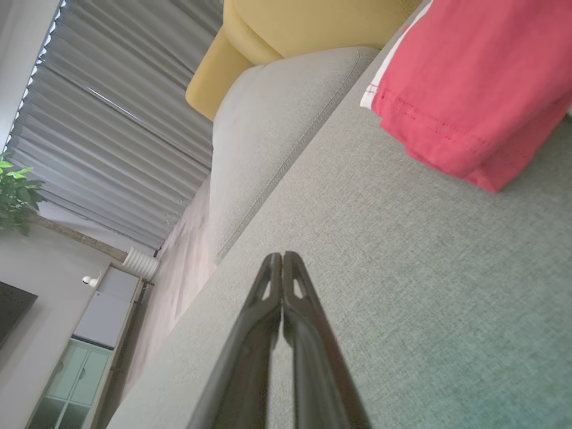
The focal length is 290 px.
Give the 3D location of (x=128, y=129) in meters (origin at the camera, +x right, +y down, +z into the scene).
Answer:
(-1.831, -0.985, 3.439)

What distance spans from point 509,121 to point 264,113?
0.720 m

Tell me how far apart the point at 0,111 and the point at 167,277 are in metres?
2.643

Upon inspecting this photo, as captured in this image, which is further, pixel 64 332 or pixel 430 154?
pixel 64 332

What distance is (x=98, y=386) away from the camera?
1889mm

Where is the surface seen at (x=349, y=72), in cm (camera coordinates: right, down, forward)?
(11.3, -25.3, 54.6)

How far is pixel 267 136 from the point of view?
0.650 m

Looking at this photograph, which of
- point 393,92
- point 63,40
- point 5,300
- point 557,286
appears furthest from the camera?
point 63,40

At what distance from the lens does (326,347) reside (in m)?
0.063

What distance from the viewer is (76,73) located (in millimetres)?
3121

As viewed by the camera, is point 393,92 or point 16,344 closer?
point 393,92

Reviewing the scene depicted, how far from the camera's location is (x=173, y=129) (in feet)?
11.564

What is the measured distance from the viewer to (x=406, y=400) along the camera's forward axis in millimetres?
129

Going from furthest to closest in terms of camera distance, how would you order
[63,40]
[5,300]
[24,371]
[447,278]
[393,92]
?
[63,40], [5,300], [24,371], [393,92], [447,278]

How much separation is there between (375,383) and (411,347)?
0.027 metres

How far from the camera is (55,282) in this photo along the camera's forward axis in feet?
8.691

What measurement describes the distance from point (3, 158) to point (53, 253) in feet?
4.653

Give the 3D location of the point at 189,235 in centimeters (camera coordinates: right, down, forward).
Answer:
(-94.1, 20.7, 282.9)

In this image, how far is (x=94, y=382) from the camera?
1.893m

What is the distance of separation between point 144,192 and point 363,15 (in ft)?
12.378

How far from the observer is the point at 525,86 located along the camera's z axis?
4.58 inches

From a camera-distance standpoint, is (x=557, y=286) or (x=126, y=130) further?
(x=126, y=130)

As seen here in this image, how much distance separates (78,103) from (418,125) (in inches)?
159.27
